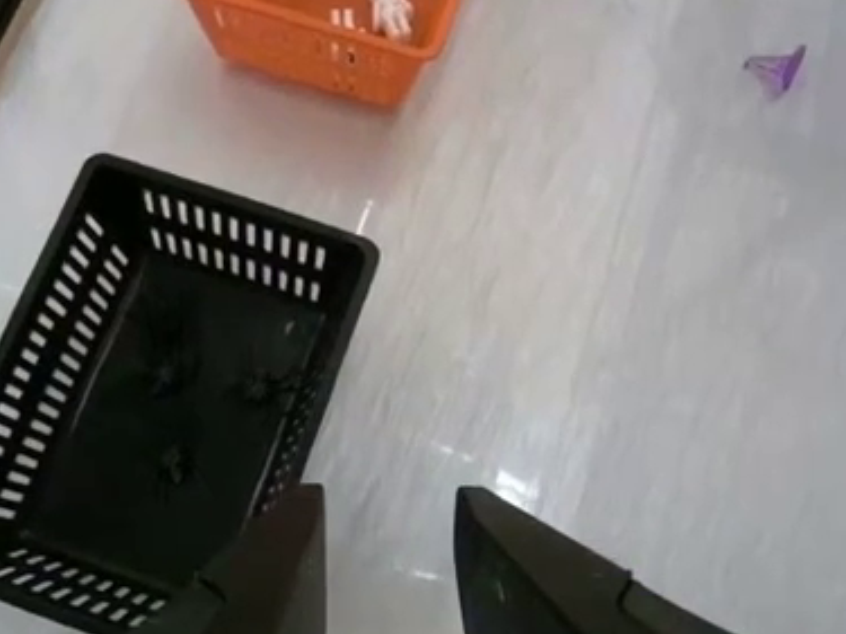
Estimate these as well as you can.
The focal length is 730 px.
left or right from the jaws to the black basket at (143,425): left
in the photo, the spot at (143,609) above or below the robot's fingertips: below
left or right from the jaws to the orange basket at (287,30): left
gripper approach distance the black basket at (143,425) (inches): 7
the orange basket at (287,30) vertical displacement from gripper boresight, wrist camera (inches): 4 up
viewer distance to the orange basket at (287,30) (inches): 11
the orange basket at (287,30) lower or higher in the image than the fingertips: higher
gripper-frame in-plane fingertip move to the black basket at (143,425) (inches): 3 left; 2 down
